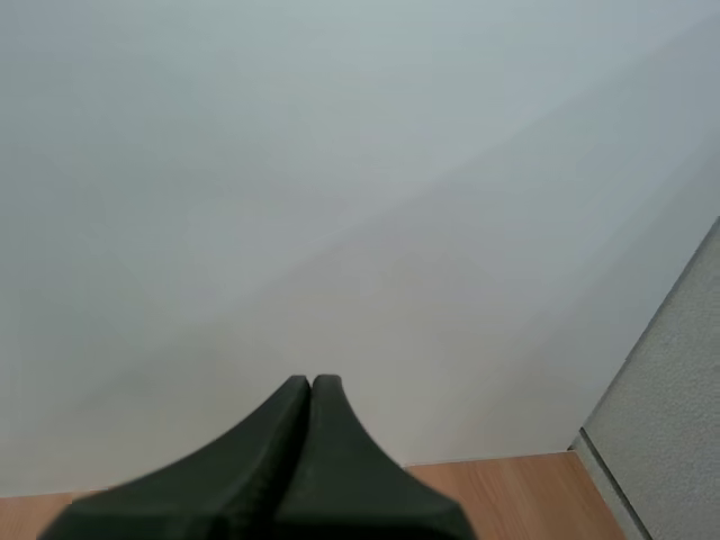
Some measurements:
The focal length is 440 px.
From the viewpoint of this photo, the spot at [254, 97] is 28.5 cm away.
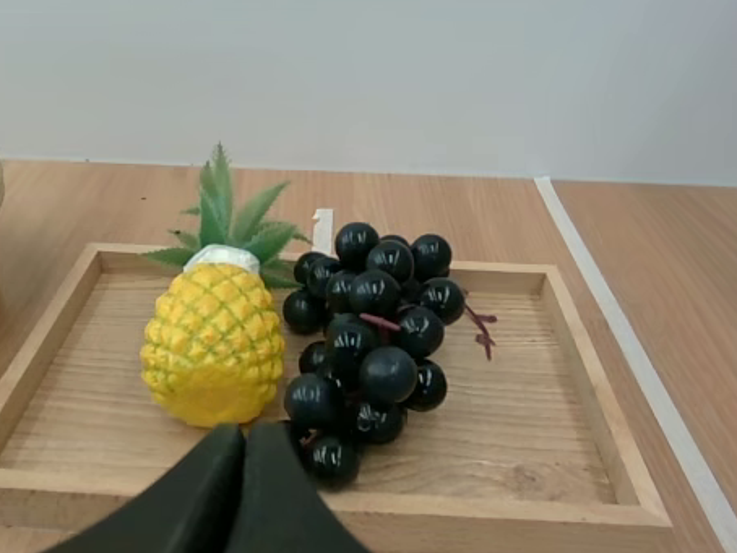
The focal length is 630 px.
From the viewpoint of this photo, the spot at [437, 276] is 29.8 cm away.
